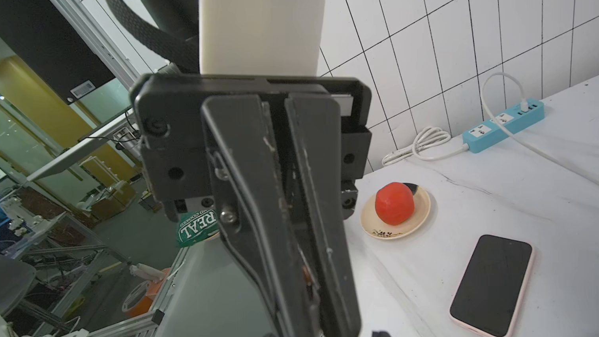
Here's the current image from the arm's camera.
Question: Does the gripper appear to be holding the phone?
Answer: No, the phone is lying on the table, apart from the gripper.

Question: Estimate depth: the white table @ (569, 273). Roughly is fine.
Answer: The white table @ (569, 273) sits about 14 inches away.

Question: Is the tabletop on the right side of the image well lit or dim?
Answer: The tabletop on the right is well lit.

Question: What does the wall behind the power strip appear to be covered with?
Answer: White tiles

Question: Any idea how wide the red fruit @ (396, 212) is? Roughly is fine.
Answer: Close to 3 inches.

